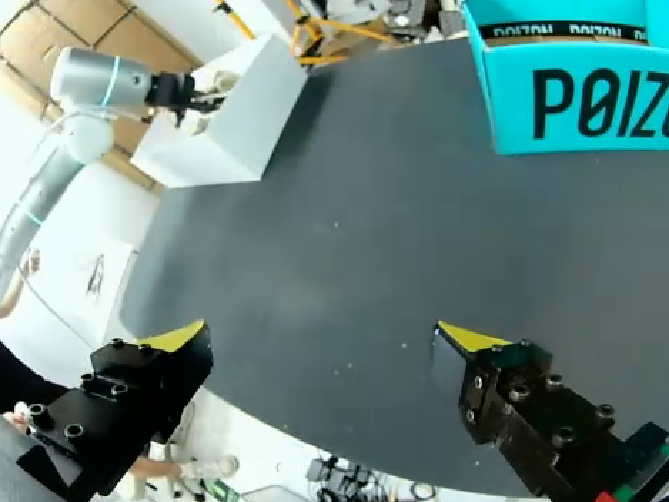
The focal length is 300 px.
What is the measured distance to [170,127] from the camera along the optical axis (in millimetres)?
672

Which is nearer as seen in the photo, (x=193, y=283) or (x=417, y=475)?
(x=417, y=475)

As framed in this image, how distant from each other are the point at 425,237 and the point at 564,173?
0.192 meters

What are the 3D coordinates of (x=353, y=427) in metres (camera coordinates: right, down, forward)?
(0.022, 0.194, 0.291)

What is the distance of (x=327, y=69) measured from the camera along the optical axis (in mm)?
579

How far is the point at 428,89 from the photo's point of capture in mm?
421

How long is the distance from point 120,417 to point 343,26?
7.529 feet

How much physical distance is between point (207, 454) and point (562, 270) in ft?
5.338

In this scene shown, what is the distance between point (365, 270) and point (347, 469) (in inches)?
31.88

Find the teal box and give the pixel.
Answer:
(608,99)

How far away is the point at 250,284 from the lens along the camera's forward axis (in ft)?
1.450

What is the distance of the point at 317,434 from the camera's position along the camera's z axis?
11.99 inches

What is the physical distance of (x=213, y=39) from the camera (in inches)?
60.53

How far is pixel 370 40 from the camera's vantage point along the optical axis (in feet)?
5.747

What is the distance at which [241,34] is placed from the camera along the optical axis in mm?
1694

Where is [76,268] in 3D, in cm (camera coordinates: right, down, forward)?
(-124.4, 12.3, 107.1)

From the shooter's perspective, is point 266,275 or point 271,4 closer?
point 266,275

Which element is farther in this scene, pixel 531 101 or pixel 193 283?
pixel 193 283
